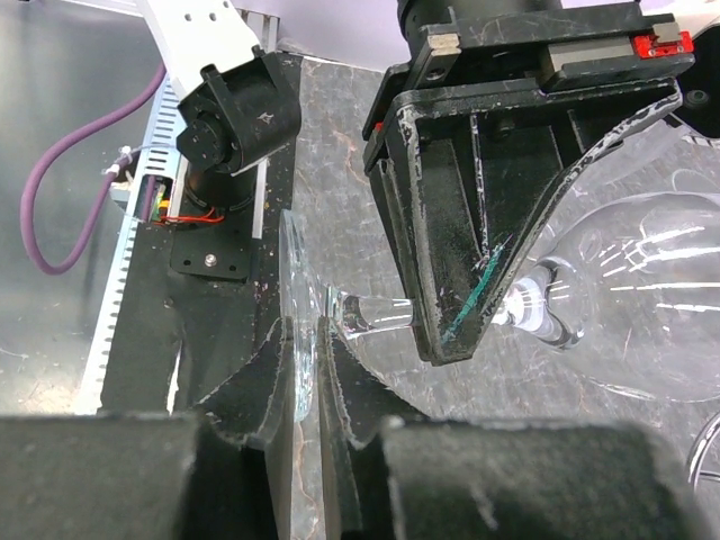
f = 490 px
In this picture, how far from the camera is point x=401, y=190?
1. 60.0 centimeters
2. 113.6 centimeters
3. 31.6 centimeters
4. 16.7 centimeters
4. 16.7 centimeters
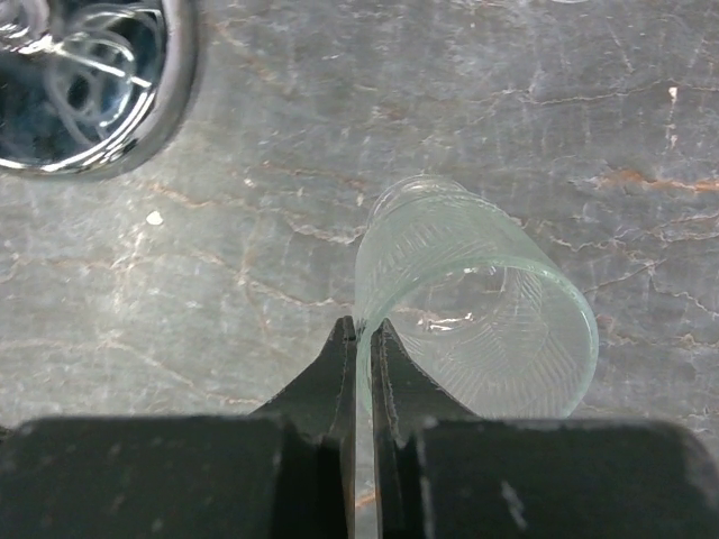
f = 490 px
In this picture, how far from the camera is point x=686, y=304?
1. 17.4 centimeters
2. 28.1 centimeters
2. 28.1 centimeters
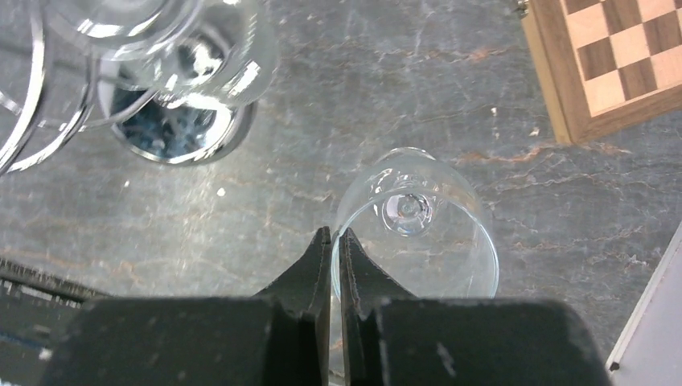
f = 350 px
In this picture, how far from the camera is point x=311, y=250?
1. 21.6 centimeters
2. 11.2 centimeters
2. 11.2 centimeters
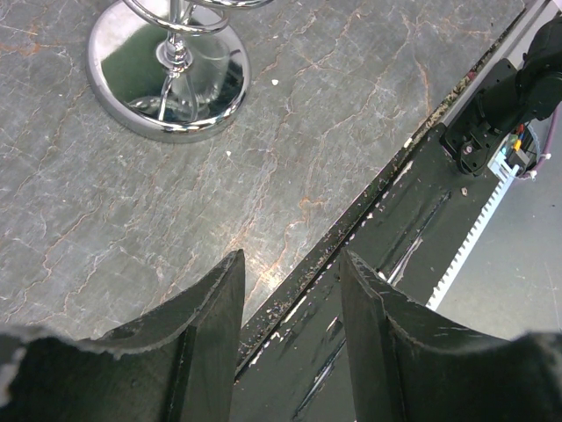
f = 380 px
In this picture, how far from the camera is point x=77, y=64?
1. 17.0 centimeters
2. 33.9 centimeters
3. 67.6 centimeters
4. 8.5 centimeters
2. 33.9 centimeters
